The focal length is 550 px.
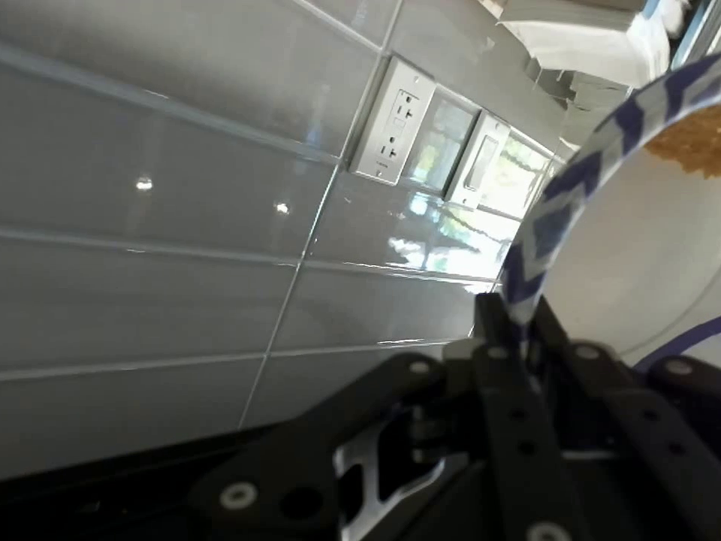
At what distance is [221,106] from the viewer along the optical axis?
41.5 centimetres

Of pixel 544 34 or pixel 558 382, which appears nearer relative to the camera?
pixel 558 382

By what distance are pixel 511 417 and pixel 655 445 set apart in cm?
2.3

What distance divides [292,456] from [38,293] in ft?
1.163

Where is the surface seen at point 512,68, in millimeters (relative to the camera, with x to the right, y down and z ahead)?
(178, -235, 630)

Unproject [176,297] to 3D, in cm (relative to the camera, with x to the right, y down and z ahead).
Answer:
(-14.8, 2.2, 45.9)

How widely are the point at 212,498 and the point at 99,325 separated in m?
0.381

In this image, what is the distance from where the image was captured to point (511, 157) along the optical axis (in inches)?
28.34

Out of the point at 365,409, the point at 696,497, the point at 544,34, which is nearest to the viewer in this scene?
the point at 696,497

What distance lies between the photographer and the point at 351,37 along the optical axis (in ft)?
1.516

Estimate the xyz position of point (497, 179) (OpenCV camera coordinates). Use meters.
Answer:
(0.183, -0.121, 0.720)

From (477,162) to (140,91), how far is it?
414 mm

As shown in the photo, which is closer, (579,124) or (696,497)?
(696,497)

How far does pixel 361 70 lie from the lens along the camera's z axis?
1.592 ft

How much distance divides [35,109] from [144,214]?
0.096 meters

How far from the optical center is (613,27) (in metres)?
0.422

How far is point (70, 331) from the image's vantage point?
1.348 feet

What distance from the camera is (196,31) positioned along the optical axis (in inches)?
14.90

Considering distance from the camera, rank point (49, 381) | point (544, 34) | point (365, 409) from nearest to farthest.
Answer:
1. point (365, 409)
2. point (49, 381)
3. point (544, 34)

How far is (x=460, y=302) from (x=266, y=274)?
36.6 centimetres

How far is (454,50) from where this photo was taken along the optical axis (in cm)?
55.2

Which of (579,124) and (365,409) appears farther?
(579,124)

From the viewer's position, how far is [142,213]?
409 mm
